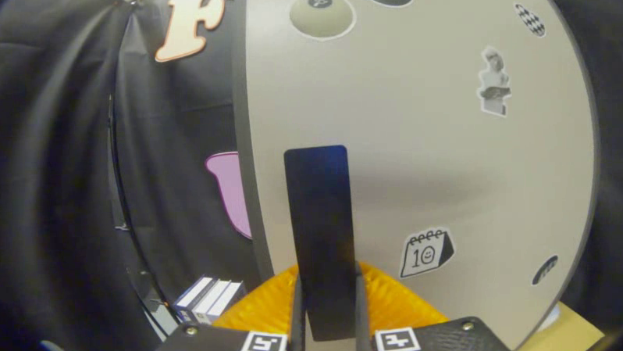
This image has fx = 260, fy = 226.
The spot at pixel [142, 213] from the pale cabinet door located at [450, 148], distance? 83.9 centimetres
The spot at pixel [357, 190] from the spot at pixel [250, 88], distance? 10.0 centimetres
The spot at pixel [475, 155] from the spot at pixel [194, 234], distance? 73.2 centimetres
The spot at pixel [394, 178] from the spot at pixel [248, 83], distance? 11.6 centimetres
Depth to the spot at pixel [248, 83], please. 14.9 centimetres
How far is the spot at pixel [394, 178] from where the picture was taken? 15.6 centimetres
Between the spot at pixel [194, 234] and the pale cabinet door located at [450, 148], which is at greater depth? The spot at pixel [194, 234]
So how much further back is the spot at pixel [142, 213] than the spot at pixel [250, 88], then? 52.9 centimetres
